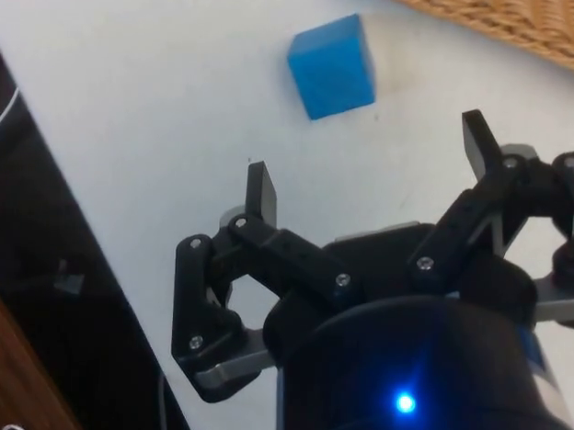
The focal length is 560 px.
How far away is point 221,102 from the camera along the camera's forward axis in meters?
0.452

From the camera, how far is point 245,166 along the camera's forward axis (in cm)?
48.4

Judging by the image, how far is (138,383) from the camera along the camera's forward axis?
1.879 metres

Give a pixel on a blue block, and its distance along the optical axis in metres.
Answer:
(331,67), 0.373 metres

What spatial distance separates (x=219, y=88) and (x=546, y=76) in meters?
0.243

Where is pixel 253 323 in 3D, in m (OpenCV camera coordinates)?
(-0.036, 0.116, 0.592)

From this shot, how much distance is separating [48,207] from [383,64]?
1438mm

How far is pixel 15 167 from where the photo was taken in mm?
1577

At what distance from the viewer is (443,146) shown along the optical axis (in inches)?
17.66

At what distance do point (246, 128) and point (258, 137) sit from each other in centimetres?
1.2

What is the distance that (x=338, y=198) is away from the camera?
1.607 ft

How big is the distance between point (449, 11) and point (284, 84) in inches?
5.59

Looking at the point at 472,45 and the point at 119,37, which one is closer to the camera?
the point at 472,45

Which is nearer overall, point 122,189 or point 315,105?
point 315,105

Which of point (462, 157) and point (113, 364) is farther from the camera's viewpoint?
point (113, 364)

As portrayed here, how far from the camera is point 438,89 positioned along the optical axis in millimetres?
423

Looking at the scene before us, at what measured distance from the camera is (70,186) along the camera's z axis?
20.46 inches

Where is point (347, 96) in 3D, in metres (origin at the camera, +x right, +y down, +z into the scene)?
(0.041, -0.081, 0.383)
